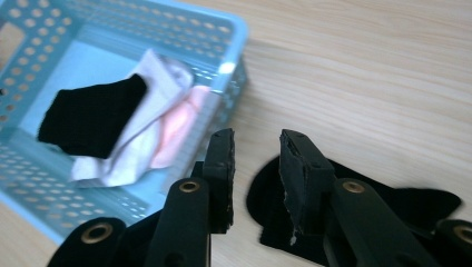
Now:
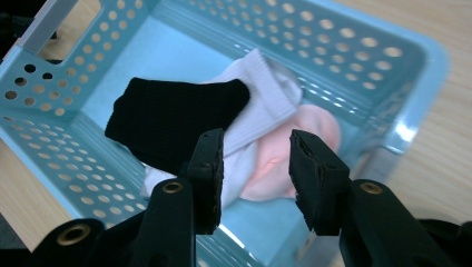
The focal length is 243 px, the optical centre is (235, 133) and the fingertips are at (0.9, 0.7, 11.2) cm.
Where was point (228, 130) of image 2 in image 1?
[134, 114]
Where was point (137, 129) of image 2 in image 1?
[63, 128]
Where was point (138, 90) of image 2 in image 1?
[64, 99]
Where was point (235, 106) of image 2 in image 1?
[136, 94]
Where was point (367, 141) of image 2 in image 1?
[220, 95]
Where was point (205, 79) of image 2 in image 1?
[116, 80]
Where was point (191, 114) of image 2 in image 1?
[103, 106]
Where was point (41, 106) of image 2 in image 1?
out of view
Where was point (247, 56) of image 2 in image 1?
[144, 56]
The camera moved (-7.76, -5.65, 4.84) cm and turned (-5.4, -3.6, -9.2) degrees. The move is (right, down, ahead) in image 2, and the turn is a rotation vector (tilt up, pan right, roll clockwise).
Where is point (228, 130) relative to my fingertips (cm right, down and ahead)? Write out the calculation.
In image 1: (134, 114)
Lens distortion: small
With the camera's turn undone = (134, 114) rotated by (5.4, 3.6, 9.2) degrees = (156, 77)
Shift in x = 156 - 228 = -72 px
Pixels from centre = 156 - 235 = -79 px
Depth = (focal length * move right - pixels from centre * move ahead) / shift = (243 * (-7.76) - (-79) * 4.84) / (-72) = (-1885.68 - (-382.36)) / (-72) = -1503.32 / (-72) = 20.9 cm
Right of the camera = (x - centre x) * depth / focal length = (228 - 235) * 20.9 / 243 = -0.6 cm
Down from the camera = (y - centre y) * depth / focal length = (130 - 133) * 20.9 / 243 = -0.3 cm
From the fingertips = (right, down, depth) - fingertips = (-0.6, -0.3, 20.9) - (0.9, 0.7, 11.2) = (-1.5, -1.0, 9.7) cm
Would closing now pinch that exact spot? no
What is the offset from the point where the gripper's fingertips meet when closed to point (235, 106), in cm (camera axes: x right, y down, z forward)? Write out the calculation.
In image 1: (136, 94)
Lens distortion: small
With the camera's turn undone = (136, 94) rotated by (5.4, 3.6, 9.2) degrees = (161, 57)
Shift in x = 161 - 235 = -74 px
Pixels from centre = 161 - 235 = -74 px
Depth = (focal length * move right - pixels from centre * move ahead) / shift = (243 * (-7.76) - (-74) * 4.84) / (-74) = (-1885.68 - (-358.16)) / (-74) = -1527.52 / (-74) = 20.6 cm
Right of the camera = (x - centre x) * depth / focal length = (235 - 235) * 20.6 / 243 = 0.0 cm
Down from the camera = (y - centre y) * depth / focal length = (106 - 133) * 20.6 / 243 = -2.3 cm
From the fingertips = (right, down, depth) - fingertips = (0.0, -2.3, 20.6) - (0.9, 0.7, 11.2) = (-0.9, -3.0, 9.4) cm
Would closing now pinch that exact spot? no
